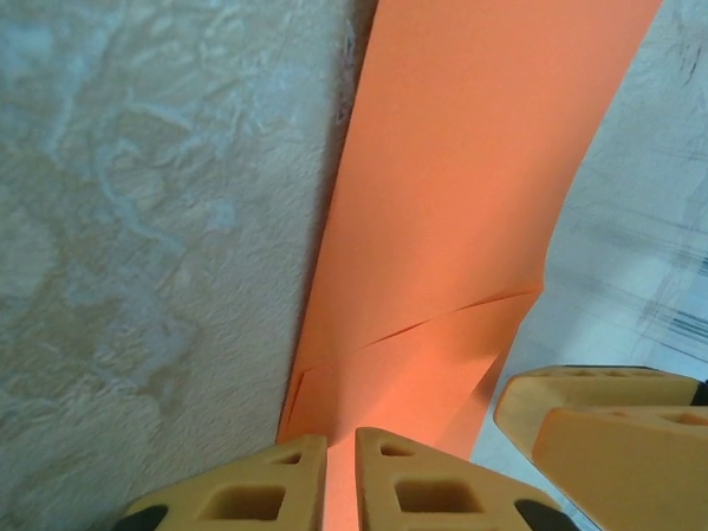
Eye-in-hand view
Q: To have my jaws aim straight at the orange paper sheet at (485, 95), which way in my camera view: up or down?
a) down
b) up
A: b
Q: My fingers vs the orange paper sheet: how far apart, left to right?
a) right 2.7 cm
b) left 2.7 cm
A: a
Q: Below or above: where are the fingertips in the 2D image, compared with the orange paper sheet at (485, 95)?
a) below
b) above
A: a
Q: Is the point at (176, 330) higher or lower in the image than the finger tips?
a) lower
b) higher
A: b
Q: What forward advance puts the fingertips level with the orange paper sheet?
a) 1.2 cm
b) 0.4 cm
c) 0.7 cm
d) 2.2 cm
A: d
